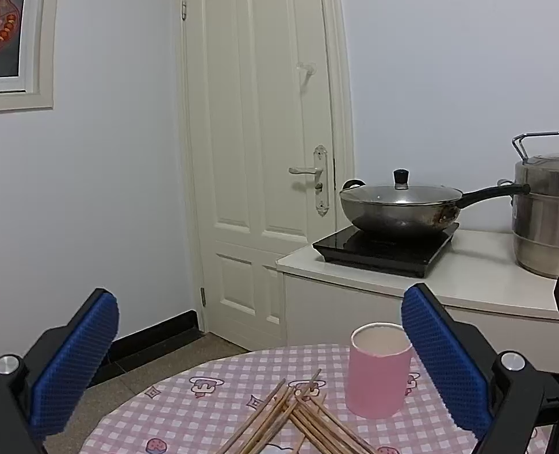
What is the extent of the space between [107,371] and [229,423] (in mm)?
1445

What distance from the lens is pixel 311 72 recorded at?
120.9 cm

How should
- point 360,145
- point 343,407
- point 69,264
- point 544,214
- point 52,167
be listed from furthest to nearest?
1. point 69,264
2. point 52,167
3. point 360,145
4. point 544,214
5. point 343,407

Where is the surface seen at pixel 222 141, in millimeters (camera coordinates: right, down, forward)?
(-259, -392, 1584)

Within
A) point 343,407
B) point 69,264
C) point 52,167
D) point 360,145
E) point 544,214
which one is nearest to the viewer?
point 343,407

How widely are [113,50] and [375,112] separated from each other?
4.097ft

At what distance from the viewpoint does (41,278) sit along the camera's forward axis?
4.324ft

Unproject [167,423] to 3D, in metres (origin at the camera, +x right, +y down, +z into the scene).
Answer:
(-0.144, 0.268, 0.409)

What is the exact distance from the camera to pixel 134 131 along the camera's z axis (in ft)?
5.216

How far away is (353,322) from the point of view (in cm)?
73.4

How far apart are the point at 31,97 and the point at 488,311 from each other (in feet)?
5.596

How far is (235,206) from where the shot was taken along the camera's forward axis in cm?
162.0

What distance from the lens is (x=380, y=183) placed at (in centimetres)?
115.3

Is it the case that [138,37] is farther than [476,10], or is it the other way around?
[138,37]

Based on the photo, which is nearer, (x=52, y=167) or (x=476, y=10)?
(x=476, y=10)

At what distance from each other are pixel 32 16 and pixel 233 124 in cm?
112.6

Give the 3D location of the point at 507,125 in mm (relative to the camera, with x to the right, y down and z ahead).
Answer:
(664, -271, 844)

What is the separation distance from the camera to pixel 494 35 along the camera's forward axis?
31.07 inches

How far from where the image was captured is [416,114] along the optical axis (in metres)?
1.016

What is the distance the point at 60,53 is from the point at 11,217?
2.485 feet

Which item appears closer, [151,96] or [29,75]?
[29,75]

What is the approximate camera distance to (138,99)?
61.86 inches

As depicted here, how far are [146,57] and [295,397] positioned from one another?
1.702 meters
